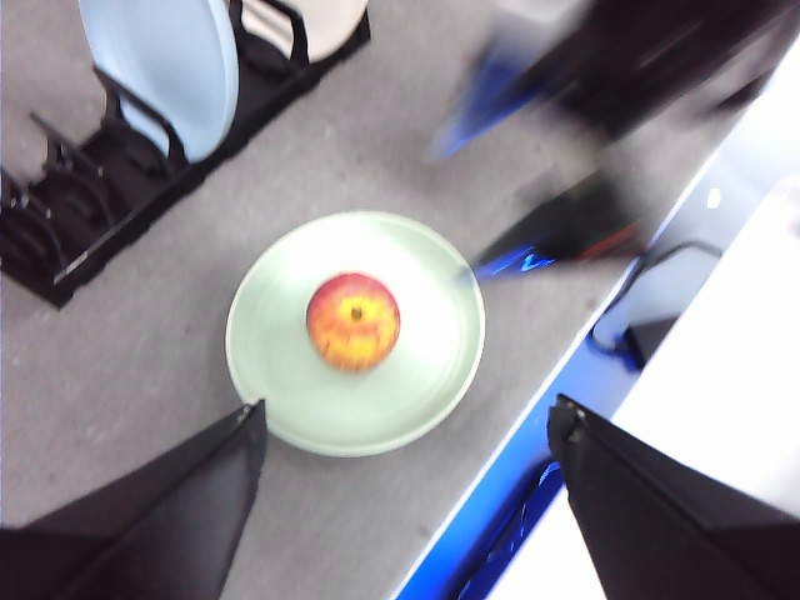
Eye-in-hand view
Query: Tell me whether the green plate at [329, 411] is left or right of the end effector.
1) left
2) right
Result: 1
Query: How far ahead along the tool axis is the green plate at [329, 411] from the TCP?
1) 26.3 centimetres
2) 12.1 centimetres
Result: 1
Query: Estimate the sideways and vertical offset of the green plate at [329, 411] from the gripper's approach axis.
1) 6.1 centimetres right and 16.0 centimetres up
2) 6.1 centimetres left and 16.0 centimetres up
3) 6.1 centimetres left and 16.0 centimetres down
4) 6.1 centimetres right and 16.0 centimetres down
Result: 3
